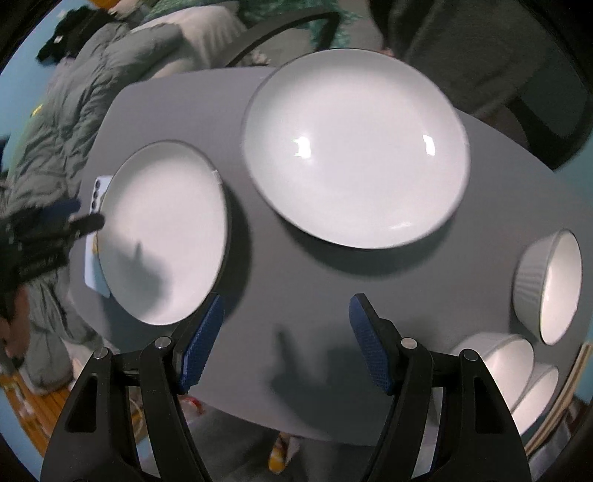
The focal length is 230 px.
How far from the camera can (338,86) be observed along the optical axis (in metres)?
0.151

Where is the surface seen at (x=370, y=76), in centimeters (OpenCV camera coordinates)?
(6.8, -13.5, 14.3)

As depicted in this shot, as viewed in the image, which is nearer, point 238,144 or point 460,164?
point 460,164

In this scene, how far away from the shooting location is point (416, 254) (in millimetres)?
159

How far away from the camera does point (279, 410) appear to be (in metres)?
0.172

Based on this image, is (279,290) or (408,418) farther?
(279,290)

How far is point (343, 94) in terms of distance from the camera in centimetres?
15.2

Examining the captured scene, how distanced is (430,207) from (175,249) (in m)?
0.206

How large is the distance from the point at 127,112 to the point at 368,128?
0.993ft

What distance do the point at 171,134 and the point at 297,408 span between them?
302mm

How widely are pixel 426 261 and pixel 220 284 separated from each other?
170 mm

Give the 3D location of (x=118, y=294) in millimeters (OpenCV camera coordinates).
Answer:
(-170, 53, 176)

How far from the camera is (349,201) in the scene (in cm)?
15.0

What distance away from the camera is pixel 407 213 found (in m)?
0.135

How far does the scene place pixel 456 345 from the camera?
150 millimetres

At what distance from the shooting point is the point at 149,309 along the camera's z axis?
0.588ft

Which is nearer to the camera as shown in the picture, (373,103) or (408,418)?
(408,418)

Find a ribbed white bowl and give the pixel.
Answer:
(549, 286)
